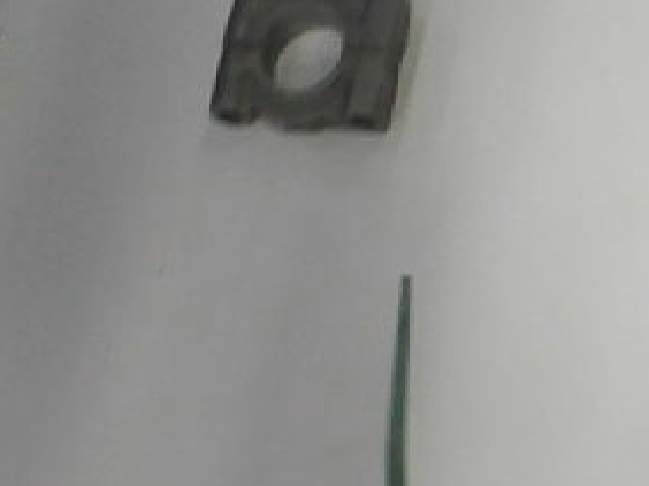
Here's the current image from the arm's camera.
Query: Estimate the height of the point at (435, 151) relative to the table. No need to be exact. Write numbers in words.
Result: Zero centimetres.
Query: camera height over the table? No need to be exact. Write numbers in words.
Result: Twenty-eight centimetres.
